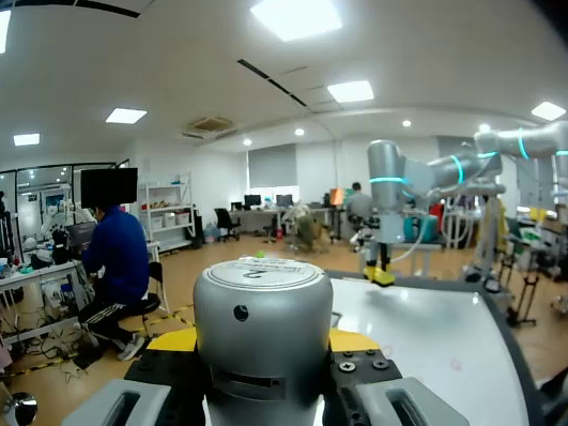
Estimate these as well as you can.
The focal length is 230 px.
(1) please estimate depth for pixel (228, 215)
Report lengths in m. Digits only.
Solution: 5.52
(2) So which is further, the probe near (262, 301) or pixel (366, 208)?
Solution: pixel (366, 208)
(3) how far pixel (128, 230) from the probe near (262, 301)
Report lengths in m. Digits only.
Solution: 1.50
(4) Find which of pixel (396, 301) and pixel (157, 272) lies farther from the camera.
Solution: pixel (157, 272)
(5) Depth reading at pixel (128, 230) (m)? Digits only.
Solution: 1.20
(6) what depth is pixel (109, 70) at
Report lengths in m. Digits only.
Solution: 1.58
